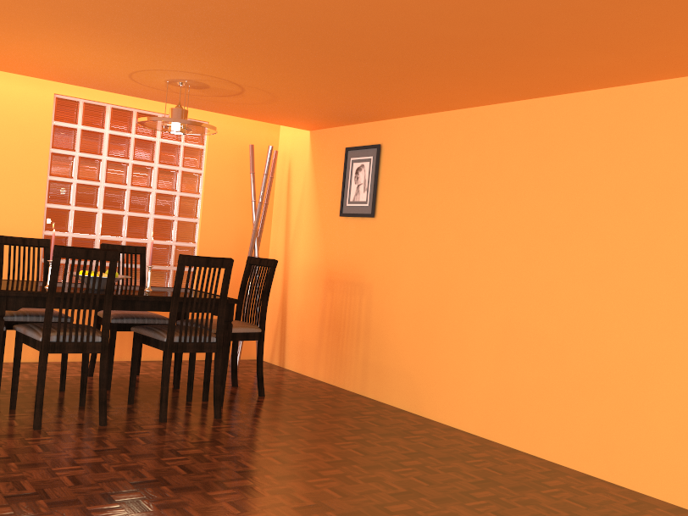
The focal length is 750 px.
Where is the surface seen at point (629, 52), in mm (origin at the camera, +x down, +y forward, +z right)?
(-763, 2828, 1060)

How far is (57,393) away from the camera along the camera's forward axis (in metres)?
3.92

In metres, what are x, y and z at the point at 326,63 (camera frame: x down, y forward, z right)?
(-0.87, 3.37, -0.08)

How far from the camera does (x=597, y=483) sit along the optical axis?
3.21 m

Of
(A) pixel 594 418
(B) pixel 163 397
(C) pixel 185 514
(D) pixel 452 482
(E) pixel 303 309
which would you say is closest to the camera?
(C) pixel 185 514

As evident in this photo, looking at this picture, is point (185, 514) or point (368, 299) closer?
point (185, 514)

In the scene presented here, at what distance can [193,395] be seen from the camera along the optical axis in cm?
420

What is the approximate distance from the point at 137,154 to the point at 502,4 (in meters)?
3.28

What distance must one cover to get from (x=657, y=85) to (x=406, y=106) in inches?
54.8

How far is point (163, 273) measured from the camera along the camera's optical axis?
524 cm

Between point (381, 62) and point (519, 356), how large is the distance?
61.3 inches

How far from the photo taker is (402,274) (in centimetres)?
443

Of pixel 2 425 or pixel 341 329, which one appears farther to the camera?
pixel 341 329

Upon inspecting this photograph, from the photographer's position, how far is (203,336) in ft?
12.1

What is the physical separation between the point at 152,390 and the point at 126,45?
1.93m

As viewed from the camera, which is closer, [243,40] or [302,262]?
[243,40]

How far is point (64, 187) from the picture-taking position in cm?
481

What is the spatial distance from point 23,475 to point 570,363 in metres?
2.33

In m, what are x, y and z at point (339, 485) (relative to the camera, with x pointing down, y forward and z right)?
(0.86, 2.84, -0.02)

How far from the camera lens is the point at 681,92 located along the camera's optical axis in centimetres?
311

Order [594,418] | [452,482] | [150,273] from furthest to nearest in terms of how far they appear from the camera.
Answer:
1. [150,273]
2. [594,418]
3. [452,482]

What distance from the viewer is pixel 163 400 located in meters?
3.55

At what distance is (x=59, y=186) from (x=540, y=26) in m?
3.35
